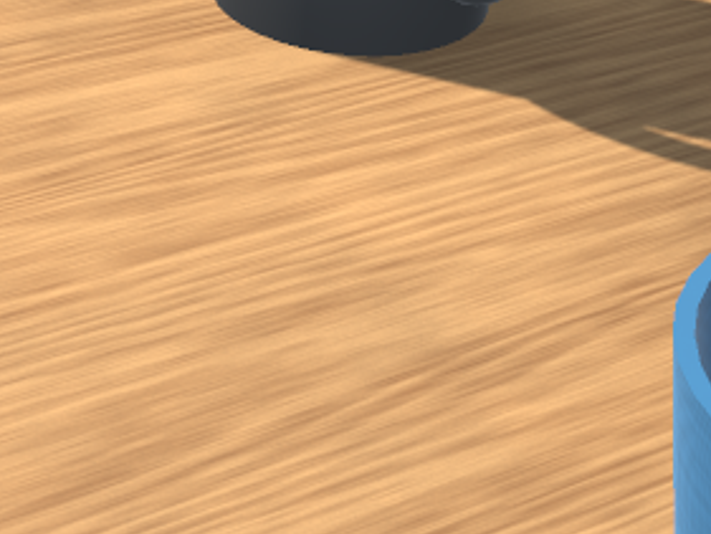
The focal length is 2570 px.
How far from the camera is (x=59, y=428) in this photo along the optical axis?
18.28 inches

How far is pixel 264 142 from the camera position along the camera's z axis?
557mm

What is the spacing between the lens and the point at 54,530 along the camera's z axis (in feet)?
1.444

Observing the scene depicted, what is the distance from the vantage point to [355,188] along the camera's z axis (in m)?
0.543
